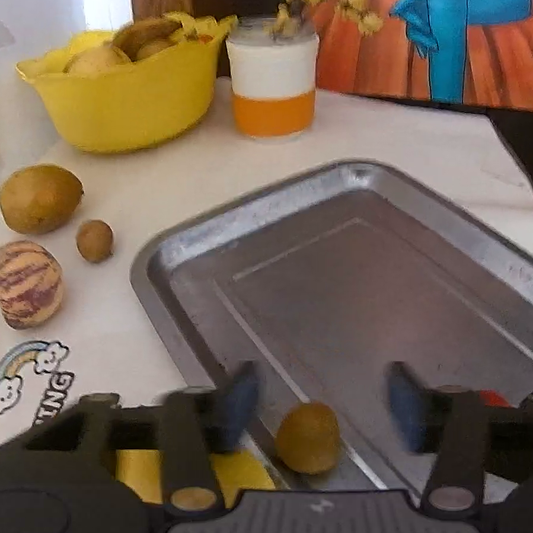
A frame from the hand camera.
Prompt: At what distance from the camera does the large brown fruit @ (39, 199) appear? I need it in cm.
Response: Roughly 25.5 cm

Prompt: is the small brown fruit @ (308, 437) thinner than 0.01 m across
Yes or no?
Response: No

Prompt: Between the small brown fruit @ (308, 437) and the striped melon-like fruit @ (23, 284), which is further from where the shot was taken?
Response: The striped melon-like fruit

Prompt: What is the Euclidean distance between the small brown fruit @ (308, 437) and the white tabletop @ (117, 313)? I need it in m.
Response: Roughly 0.138 m

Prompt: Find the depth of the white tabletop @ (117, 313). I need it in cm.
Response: Roughly 22.8 cm

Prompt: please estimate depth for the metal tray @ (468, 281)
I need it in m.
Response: Roughly 0.249 m

